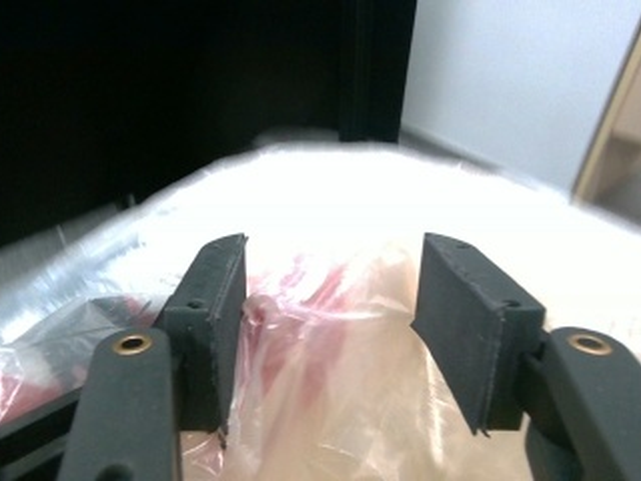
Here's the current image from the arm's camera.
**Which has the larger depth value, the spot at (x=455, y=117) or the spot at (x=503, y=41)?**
The spot at (x=455, y=117).

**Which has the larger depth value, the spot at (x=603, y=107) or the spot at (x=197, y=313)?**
The spot at (x=603, y=107).

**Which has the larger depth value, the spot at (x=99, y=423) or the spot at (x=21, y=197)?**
The spot at (x=21, y=197).

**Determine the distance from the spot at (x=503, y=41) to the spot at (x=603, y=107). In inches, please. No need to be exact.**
About 15 inches.

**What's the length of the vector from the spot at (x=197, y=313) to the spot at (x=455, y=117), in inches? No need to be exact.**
About 71 inches.

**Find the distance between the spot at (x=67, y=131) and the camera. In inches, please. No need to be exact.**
About 46 inches.

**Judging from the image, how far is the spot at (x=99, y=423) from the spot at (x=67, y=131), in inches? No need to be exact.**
About 53 inches.

